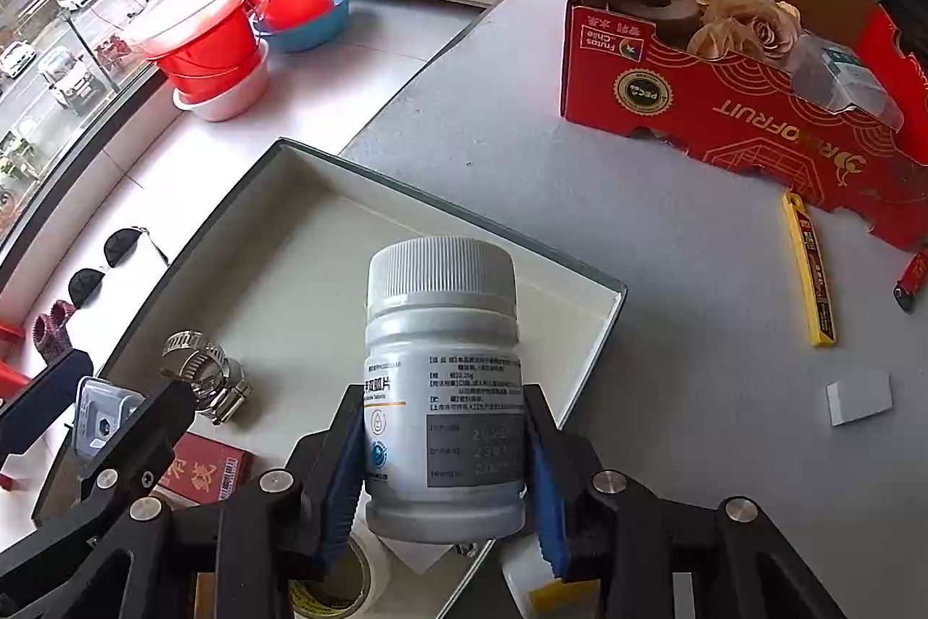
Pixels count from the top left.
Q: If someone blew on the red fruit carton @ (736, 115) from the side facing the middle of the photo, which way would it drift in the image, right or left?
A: right
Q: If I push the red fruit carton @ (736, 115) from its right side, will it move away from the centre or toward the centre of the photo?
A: toward the centre
